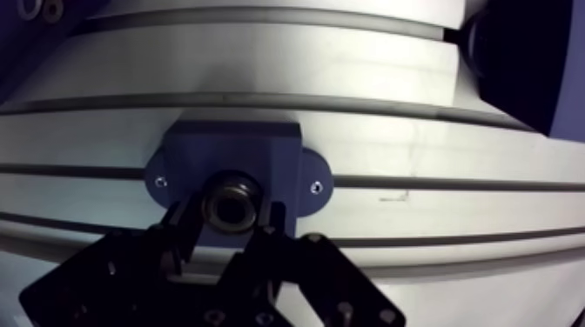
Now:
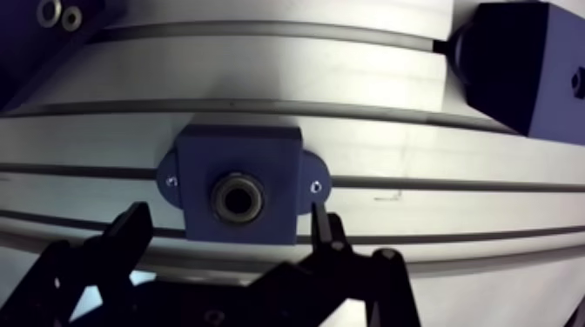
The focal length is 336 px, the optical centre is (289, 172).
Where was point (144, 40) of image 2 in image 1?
[130, 30]
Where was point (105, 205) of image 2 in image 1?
[95, 206]
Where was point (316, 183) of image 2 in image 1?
[316, 184]
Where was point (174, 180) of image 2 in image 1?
[163, 180]
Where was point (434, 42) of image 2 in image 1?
[445, 30]
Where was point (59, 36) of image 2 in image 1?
[41, 28]
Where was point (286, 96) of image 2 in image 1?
[284, 89]
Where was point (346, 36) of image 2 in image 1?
[350, 24]
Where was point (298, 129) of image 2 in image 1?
[297, 125]
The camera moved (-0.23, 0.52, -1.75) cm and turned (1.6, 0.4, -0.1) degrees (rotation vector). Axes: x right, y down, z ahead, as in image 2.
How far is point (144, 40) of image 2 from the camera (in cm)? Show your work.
Match in image 1: (130, 30)
Lens distortion: too large to triangulate
Estimated depth ≈ 18.7 cm
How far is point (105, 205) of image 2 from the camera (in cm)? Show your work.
Match in image 1: (95, 206)
Lens distortion: too large to triangulate
Estimated depth ≈ 23.5 cm
